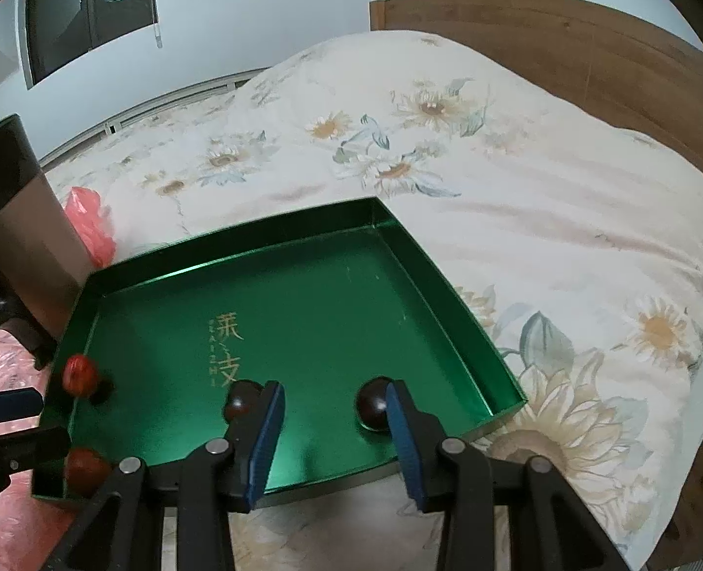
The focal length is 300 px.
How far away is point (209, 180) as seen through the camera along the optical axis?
15.29 inches

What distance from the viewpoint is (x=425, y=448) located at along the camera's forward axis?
0.238ft

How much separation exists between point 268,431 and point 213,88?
6.665 ft

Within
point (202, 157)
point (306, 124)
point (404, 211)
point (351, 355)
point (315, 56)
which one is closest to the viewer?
point (351, 355)

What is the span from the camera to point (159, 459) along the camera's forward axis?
13.1cm

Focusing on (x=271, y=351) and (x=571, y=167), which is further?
(x=571, y=167)

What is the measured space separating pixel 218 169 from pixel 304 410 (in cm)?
40.3

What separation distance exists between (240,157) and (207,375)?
0.40 metres

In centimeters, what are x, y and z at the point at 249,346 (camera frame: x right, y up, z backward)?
(-6.9, -4.1, -19.4)

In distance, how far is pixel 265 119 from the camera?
58.1cm

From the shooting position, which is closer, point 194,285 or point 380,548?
point 380,548

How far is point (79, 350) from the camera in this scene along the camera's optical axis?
6.96 inches

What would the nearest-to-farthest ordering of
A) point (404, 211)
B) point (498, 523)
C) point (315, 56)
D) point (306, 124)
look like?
point (498, 523) → point (404, 211) → point (306, 124) → point (315, 56)

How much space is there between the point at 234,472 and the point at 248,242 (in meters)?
0.23

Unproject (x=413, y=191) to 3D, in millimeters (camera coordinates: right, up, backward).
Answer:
(70, 107, -328)

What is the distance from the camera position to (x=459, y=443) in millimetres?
72

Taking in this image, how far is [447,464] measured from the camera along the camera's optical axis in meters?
0.07

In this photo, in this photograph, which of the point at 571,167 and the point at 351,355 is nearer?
the point at 351,355

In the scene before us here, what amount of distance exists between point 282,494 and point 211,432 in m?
0.07

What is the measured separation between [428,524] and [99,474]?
7.15 inches

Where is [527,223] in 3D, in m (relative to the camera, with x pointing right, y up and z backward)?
(0.184, 0.068, -0.276)

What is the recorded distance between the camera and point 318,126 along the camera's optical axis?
0.49m

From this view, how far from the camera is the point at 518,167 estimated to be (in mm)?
346
